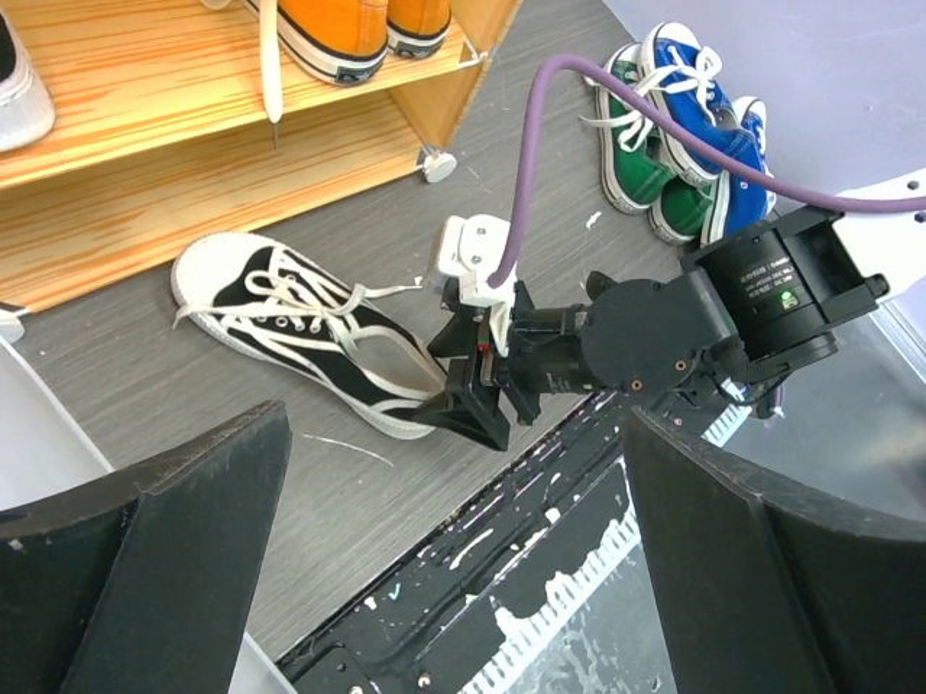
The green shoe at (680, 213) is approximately 2.3 inches in width.
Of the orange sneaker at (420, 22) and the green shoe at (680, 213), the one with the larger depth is the green shoe.
